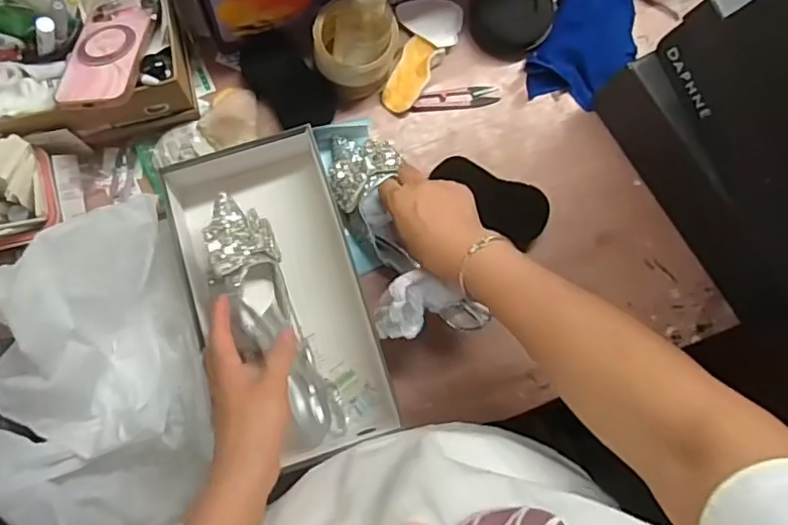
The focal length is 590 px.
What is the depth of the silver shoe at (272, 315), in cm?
56.8
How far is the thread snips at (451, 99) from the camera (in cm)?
67.6
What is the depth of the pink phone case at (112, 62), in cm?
57.3
